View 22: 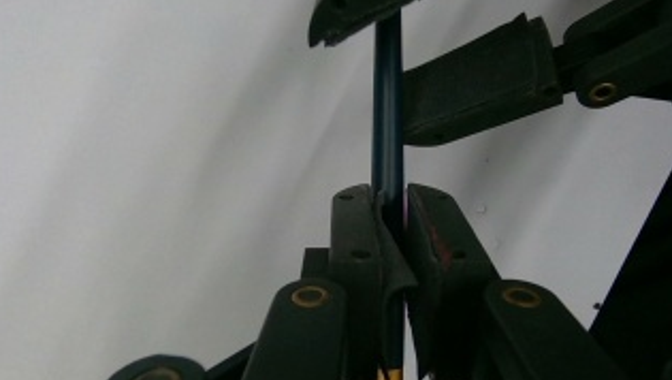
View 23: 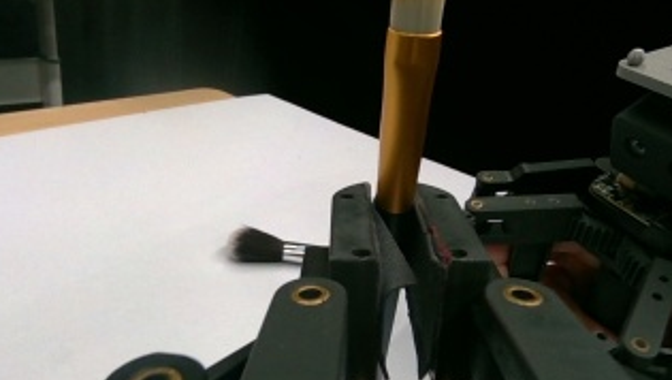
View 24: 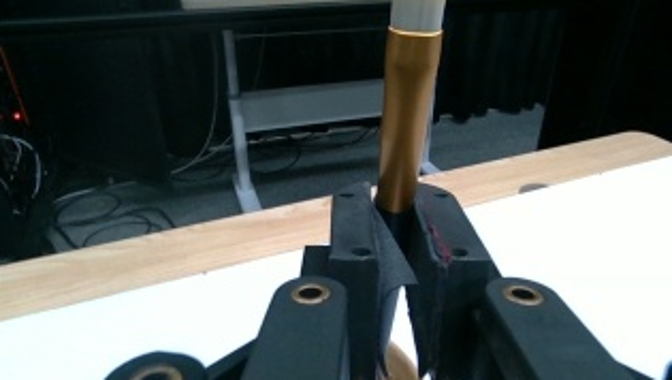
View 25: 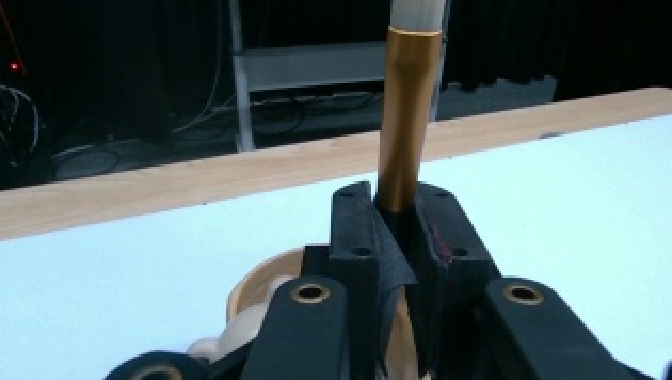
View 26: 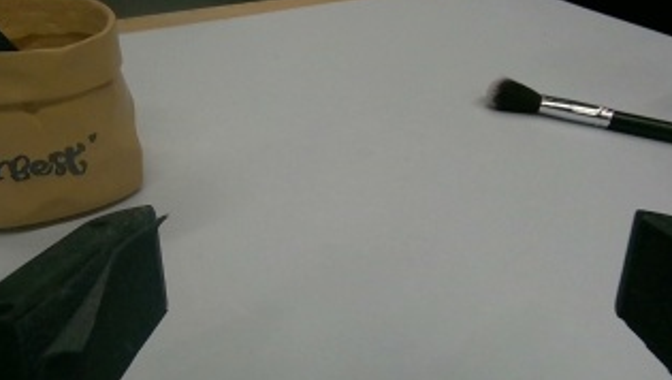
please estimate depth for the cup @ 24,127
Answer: Maybe 174 mm.
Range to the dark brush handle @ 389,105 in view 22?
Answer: It's 93 mm away.
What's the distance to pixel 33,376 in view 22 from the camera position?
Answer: I'd say 180 mm.
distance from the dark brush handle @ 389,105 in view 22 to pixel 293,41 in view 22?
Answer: I get 93 mm.
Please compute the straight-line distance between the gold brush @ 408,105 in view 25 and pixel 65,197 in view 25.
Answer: It's about 353 mm.
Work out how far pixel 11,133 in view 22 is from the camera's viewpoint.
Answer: Depth: 177 mm.
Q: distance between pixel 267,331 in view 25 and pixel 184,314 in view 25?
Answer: Somewhere around 201 mm.
